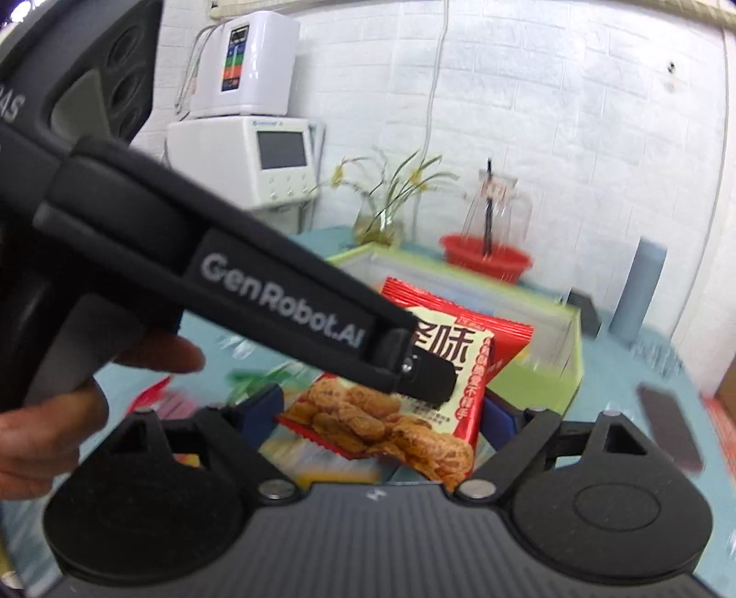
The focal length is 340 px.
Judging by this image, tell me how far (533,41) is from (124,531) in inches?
33.46

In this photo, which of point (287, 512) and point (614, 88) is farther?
point (614, 88)

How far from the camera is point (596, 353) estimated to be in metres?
0.459

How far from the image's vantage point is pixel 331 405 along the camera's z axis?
120 millimetres

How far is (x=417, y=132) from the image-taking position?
725 mm

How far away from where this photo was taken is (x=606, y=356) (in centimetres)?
45.4

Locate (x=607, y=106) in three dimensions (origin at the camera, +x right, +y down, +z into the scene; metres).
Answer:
(0.466, -0.402, 0.502)

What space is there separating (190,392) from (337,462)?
0.166 meters

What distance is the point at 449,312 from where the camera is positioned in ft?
0.469

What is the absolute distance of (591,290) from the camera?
25.58 inches

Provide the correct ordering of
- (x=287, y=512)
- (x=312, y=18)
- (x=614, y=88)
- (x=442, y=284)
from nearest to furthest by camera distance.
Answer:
(x=287, y=512), (x=442, y=284), (x=614, y=88), (x=312, y=18)

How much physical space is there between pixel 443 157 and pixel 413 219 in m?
0.166

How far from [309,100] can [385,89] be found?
23.8 centimetres

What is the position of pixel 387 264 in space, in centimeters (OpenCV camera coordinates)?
(1.1, -5.2, 45.1)

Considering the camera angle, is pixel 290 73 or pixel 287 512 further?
pixel 290 73

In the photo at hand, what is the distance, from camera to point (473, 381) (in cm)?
12.1

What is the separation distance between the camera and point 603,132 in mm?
528

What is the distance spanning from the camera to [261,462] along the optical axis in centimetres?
6.3

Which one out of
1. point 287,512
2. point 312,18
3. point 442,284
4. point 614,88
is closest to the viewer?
point 287,512

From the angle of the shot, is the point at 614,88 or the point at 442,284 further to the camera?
the point at 614,88

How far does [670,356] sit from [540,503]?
2.263 feet

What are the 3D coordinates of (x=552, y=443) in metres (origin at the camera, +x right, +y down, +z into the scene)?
(0.045, 0.036, 0.076)

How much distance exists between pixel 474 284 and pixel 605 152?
46.7 cm
